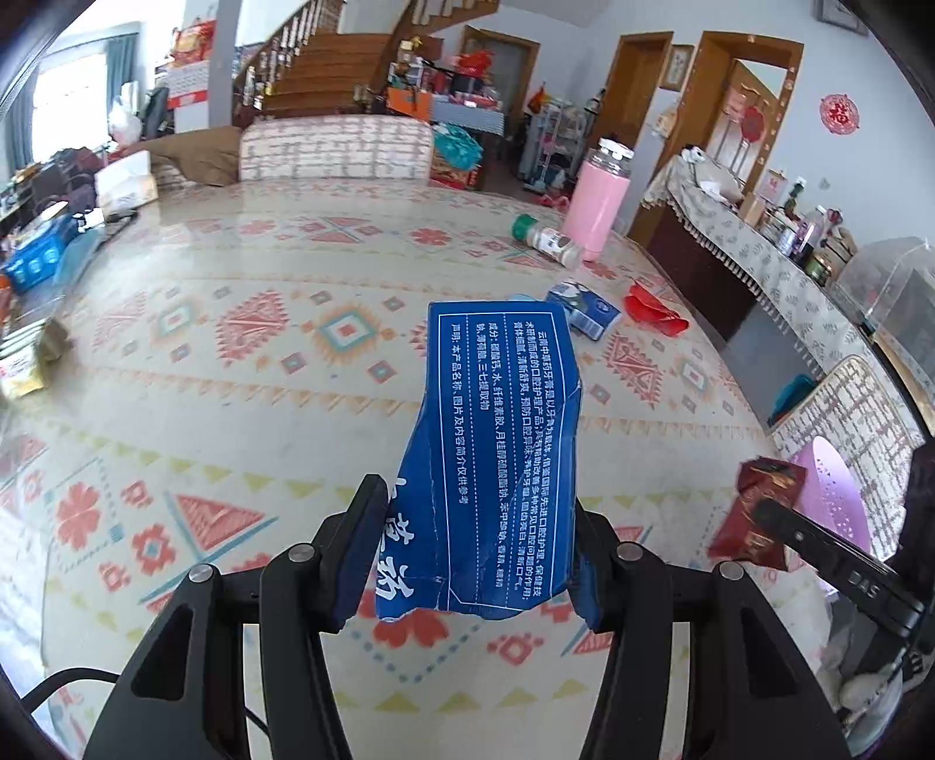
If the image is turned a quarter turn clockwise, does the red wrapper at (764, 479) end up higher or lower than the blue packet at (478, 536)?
lower

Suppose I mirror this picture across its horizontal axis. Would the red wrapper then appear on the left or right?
right

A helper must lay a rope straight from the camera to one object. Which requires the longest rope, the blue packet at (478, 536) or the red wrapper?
the red wrapper

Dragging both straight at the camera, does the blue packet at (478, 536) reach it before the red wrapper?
yes

